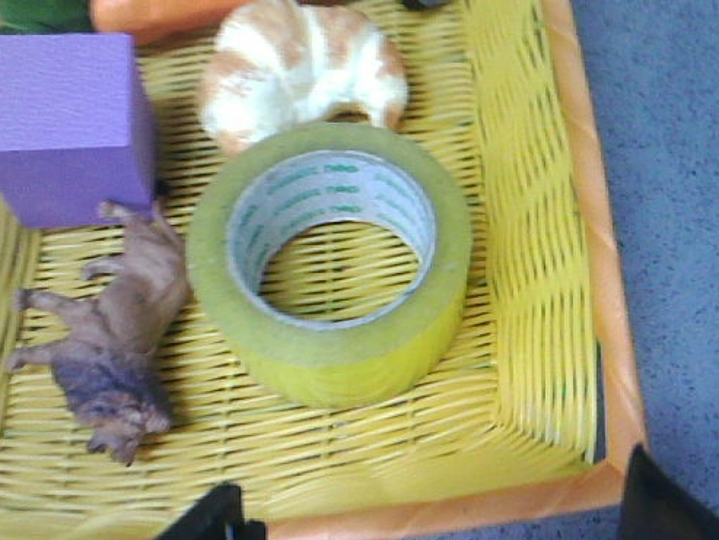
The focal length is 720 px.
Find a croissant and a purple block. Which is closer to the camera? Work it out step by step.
Croissant: at (292, 64), depth ≈ 33.7 cm
Purple block: at (63, 132), depth ≈ 29.6 cm
Depths: 29.6 < 33.7
Answer: purple block
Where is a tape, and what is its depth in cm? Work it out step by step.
Pixel: (302, 178)
Endpoints: (328, 124), (328, 406)
Apparent size = 406 - 124 = 282 px
True size ≈ 12.0 cm
Distance from the camera = focal length * true size / apparent size = 720 * 12.0 / 282 = 30.6 cm
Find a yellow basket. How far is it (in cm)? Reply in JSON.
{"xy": [490, 444], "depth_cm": 28.5}
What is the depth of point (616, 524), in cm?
29.1
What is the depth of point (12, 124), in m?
0.294
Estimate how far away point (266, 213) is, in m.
0.310
